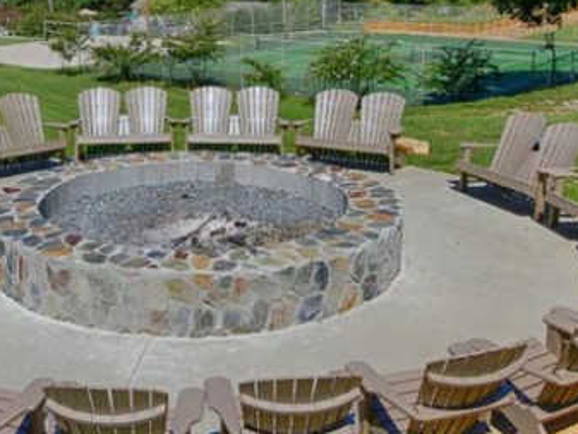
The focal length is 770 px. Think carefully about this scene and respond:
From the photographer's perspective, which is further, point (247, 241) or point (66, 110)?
point (66, 110)

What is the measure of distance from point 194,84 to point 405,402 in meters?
19.0

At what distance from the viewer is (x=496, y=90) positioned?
22940mm

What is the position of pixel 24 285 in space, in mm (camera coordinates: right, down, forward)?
(-2041, 527, 5803)

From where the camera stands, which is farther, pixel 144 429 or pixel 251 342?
pixel 251 342

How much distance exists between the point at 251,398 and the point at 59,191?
4916mm

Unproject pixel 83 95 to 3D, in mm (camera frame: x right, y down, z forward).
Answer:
(-2761, -1631, 9959)

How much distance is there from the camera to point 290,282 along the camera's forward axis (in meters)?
5.55

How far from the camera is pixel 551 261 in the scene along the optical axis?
23.2ft

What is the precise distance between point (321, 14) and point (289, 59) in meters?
8.38

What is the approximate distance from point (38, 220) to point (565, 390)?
170 inches

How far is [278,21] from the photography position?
34986 millimetres

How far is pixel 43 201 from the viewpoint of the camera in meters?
7.35

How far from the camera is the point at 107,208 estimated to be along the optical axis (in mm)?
8030

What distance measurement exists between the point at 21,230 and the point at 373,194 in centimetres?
331

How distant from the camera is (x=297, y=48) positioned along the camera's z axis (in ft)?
107

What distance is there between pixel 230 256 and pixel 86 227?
2.28 m

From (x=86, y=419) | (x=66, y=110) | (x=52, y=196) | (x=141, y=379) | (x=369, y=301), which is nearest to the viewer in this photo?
(x=86, y=419)

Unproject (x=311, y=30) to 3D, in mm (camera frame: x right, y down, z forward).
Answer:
(1046, -9189, 37245)

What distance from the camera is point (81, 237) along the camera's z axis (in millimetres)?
6100

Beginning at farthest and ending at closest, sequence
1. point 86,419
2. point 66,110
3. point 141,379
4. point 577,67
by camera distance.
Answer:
point 577,67, point 66,110, point 141,379, point 86,419

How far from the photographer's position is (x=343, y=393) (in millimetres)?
3686

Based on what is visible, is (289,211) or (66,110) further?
(66,110)
